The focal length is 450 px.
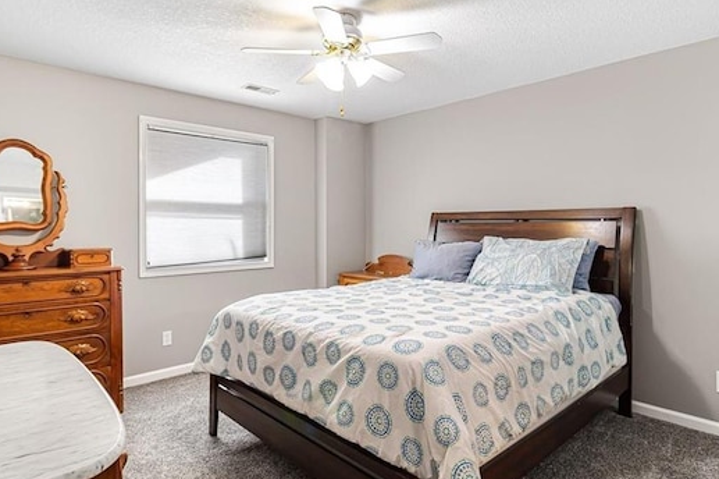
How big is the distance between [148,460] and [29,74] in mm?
2681

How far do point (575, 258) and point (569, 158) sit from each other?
0.88 m

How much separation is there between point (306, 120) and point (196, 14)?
235 centimetres

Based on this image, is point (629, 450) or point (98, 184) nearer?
point (629, 450)

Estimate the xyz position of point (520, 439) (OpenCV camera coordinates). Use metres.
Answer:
(0.68, 0.84, 1.89)

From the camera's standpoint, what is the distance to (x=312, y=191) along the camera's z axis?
189 inches

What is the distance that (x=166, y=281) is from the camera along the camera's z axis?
3.73 m

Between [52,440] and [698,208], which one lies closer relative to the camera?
[52,440]

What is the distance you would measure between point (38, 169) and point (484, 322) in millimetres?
3075

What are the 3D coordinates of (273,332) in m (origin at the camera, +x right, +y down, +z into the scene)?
(-0.43, 0.46, 2.21)

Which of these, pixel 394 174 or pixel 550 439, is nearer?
pixel 550 439

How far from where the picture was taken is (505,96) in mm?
3882

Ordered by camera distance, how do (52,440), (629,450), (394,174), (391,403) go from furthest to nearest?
(394,174)
(629,450)
(391,403)
(52,440)

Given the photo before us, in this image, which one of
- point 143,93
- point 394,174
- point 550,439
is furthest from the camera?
point 394,174

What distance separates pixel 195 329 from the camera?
154 inches

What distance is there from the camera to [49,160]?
3.07 meters

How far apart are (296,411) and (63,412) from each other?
1370 millimetres

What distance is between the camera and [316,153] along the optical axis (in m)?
4.84

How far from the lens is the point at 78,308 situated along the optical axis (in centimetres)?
285

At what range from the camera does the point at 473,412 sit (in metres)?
1.63

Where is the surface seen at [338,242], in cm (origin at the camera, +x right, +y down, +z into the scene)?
(-23, 4, 483)

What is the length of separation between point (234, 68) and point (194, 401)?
241 centimetres

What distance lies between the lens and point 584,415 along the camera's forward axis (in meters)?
2.45
